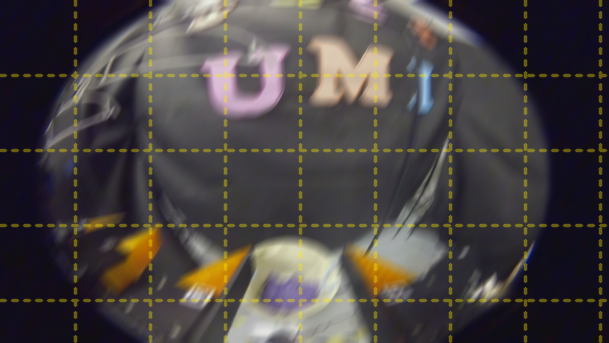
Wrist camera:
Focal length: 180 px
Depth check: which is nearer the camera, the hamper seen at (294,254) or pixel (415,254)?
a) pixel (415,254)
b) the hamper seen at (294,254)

b

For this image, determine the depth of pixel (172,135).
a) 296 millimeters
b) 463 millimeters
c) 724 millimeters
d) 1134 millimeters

b

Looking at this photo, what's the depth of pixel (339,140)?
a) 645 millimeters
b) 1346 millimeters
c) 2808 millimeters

a

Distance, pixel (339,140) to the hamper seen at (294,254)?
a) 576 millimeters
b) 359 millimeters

a

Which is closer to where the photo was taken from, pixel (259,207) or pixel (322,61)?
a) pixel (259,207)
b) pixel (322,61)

b

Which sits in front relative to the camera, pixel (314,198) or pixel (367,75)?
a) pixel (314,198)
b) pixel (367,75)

b

